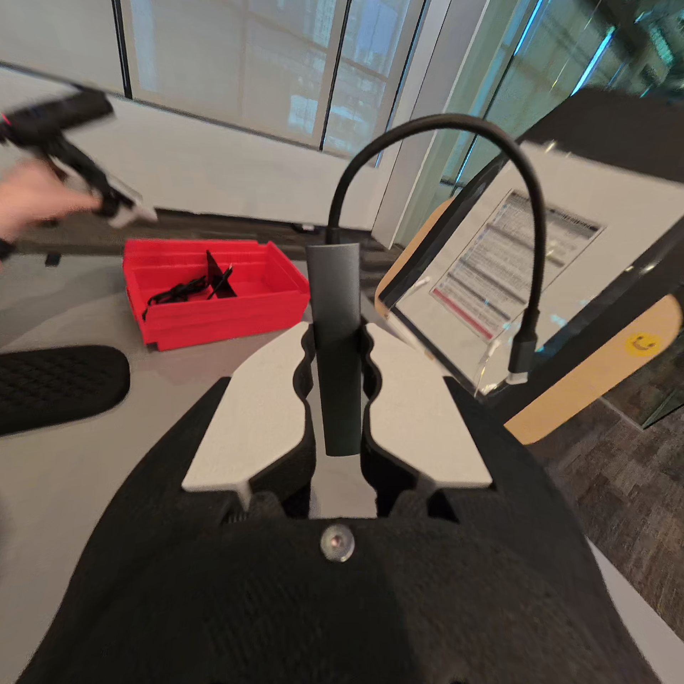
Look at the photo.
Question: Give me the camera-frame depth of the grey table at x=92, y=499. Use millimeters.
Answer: 307 millimeters

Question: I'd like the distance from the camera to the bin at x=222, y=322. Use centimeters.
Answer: 49.7 centimeters

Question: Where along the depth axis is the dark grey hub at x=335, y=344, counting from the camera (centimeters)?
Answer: 13.0 centimeters

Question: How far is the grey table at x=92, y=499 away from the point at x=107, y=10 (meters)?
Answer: 2.853 meters

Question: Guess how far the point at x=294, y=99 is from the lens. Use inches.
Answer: 97.9 inches

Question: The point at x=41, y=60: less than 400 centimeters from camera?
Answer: yes

